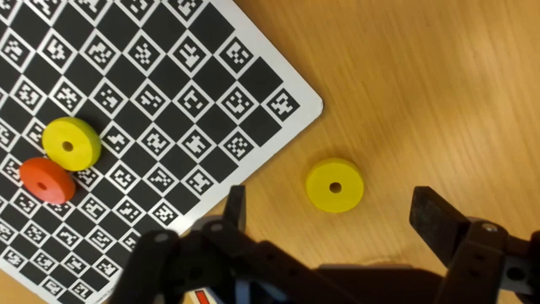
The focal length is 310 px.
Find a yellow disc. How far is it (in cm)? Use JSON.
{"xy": [325, 198], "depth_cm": 20.0}
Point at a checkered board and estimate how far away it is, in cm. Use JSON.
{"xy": [236, 101], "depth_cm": 18.9}
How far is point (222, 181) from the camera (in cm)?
21.1
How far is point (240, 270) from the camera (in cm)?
9.2
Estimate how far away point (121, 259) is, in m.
0.248
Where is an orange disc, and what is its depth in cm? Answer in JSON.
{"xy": [44, 175], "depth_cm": 20.4}
